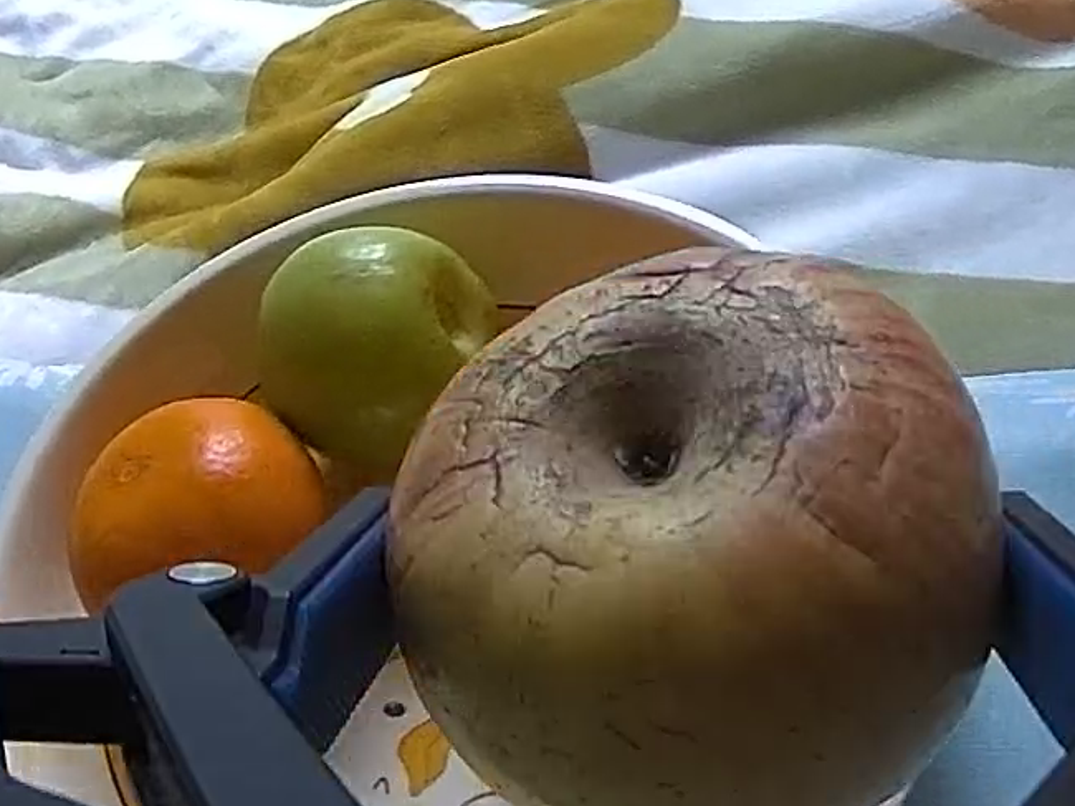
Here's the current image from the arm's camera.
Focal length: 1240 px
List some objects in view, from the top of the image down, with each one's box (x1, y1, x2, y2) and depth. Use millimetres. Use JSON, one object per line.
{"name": "green apple", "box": [258, 225, 501, 482], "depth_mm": 246}
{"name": "orange fruit", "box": [68, 396, 331, 612], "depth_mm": 223}

